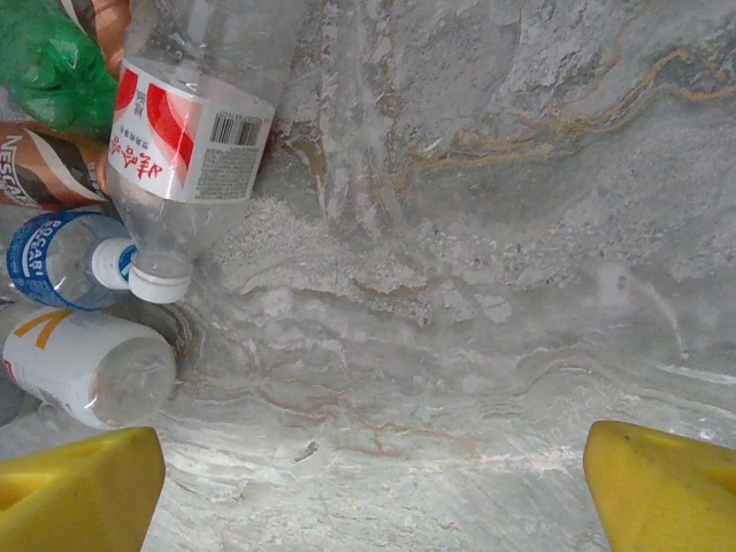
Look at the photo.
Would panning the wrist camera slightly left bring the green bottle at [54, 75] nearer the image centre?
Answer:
yes
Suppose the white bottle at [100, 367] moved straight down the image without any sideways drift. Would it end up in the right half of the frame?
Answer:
no
